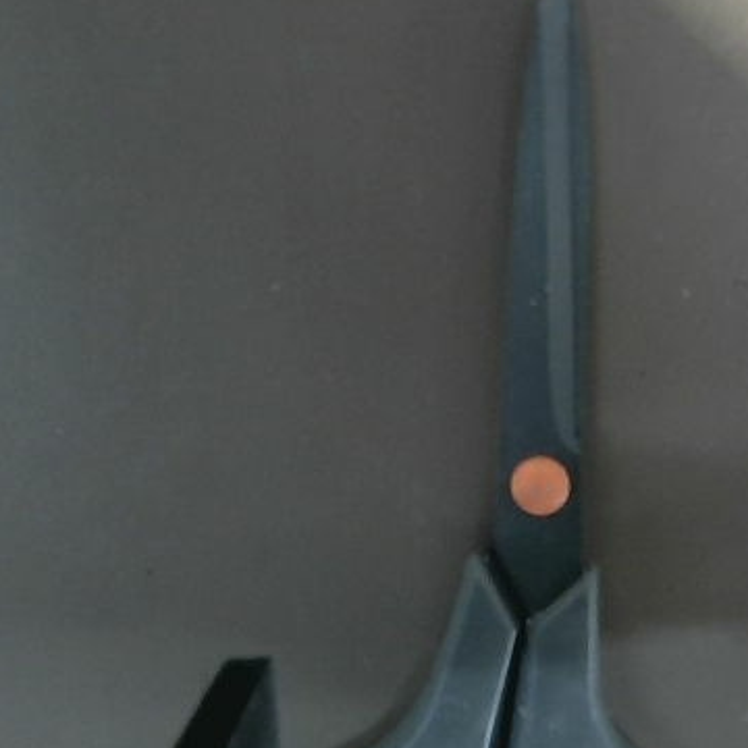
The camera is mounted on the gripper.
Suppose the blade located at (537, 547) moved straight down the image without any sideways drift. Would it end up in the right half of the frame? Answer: yes
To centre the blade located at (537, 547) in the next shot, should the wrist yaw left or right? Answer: right
